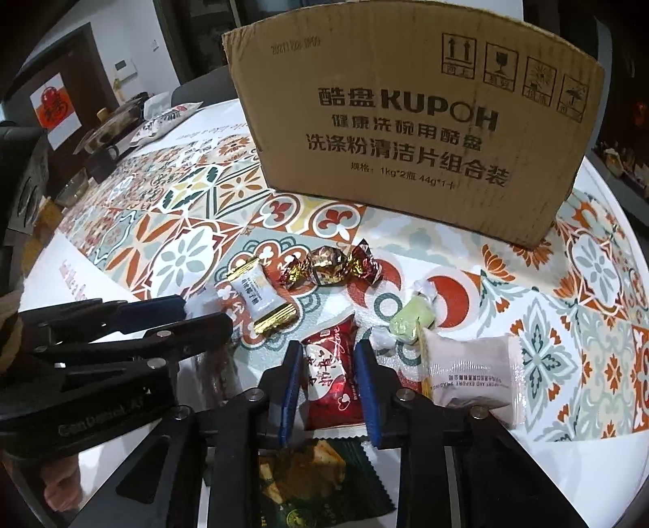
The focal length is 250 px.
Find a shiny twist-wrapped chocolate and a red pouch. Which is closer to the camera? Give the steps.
Shiny twist-wrapped chocolate: at (325, 265), depth ≈ 14.2 cm
Red pouch: at (334, 402), depth ≈ 9.8 cm
Comparison: 9.8 < 14.2
Answer: red pouch
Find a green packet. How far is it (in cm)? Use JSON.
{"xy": [321, 483], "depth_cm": 8.5}
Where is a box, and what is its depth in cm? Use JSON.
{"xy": [454, 114], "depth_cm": 9.8}
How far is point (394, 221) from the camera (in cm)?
17.8
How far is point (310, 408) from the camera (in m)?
0.101
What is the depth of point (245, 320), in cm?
14.9
